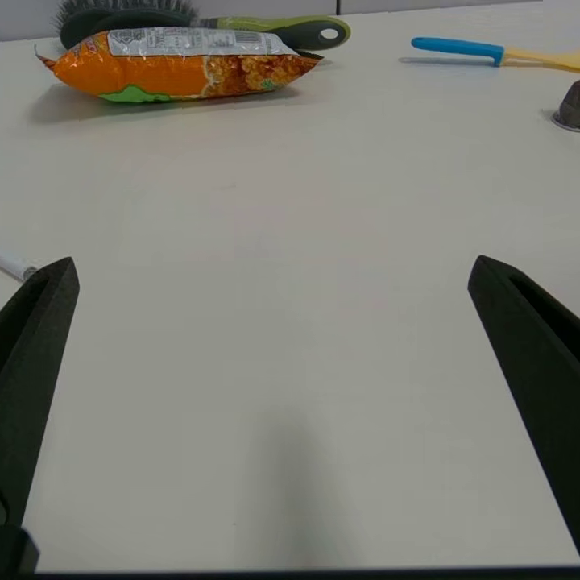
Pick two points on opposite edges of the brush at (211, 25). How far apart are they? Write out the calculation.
Real size ≈ 27.4 cm
Endpoints: (56, 24), (347, 26)
Apparent size = √((347 - 56)² + (26 - 24)²) = 291 px
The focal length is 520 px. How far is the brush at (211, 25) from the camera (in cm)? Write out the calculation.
Distance = focal length · real size / apparent size = 520 · 27.4 / 291 = 49.0 cm
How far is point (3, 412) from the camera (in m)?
0.078
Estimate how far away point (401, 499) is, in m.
0.179
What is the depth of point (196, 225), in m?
0.308
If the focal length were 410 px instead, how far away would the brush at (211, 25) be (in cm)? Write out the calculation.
Distance = focal length · real size / apparent size = 410 · 27.4 / 291 = 38.6 cm
